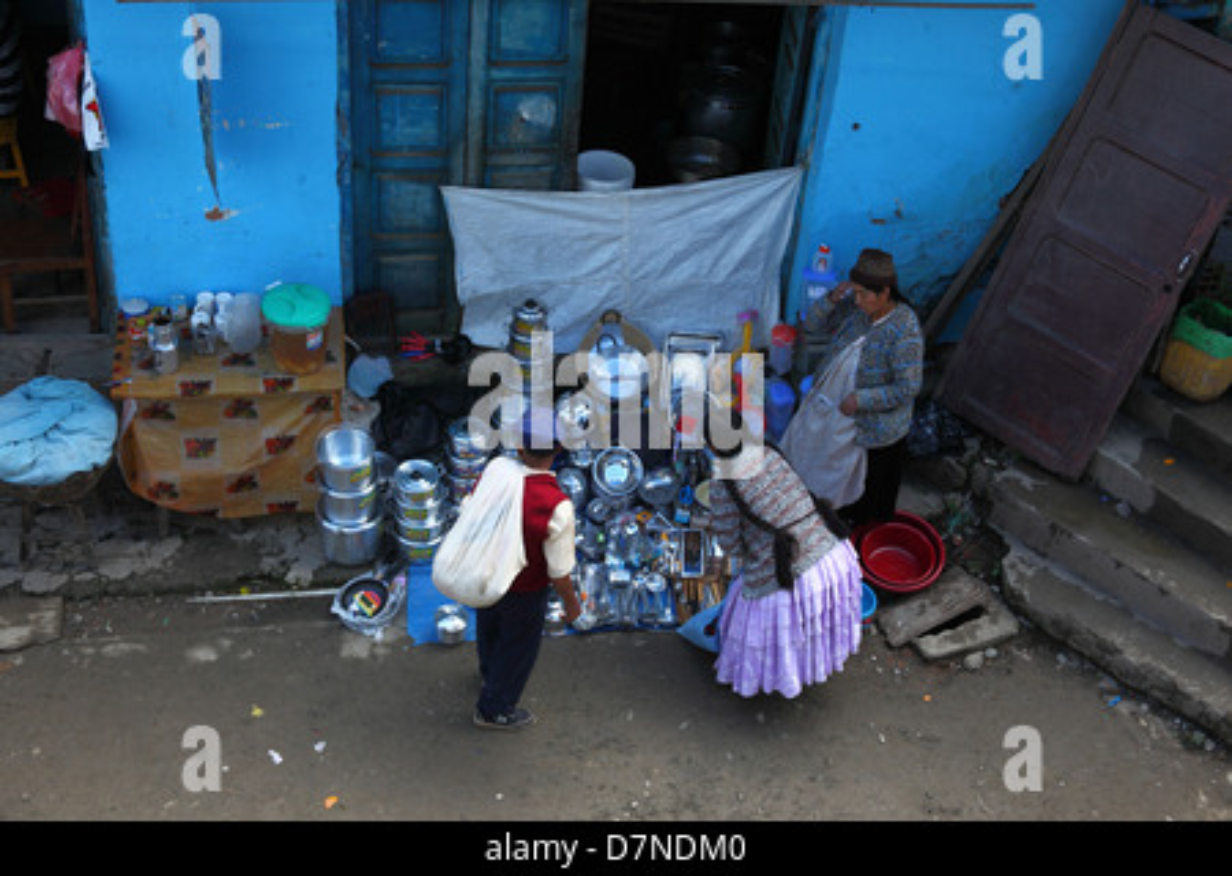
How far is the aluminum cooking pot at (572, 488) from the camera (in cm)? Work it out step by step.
Edges: (558, 469), (584, 506)
Real size ~ 24.8 cm
Size in the image = sqrt((584 - 558)**2 + (506 - 469)**2) = 45 px
Focal length ~ 1190 px
Distance from the camera = focal length * real size / size in the image = 1190 * 24.8 / 45 = 655.8 cm
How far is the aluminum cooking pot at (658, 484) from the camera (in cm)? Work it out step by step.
Edges: (638, 487), (679, 487)
Real size ~ 22.6 cm
Size in the image = 679 - 638 = 41 px
Distance from the camera = focal length * real size / size in the image = 1190 * 22.6 / 41 = 656.0 cm
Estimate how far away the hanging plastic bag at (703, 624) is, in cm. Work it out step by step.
Edges: (714, 604), (714, 654)
Real size ~ 24.3 cm
Size in the image = 654 - 604 = 50 px
Distance from the camera = focal length * real size / size in the image = 1190 * 24.3 / 50 = 578.3 cm
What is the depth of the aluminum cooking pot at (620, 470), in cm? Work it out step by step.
Edges: (591, 473), (643, 473)
Real size ~ 29.3 cm
Size in the image = 643 - 591 = 52 px
Distance from the camera = focal length * real size / size in the image = 1190 * 29.3 / 52 = 670.5 cm
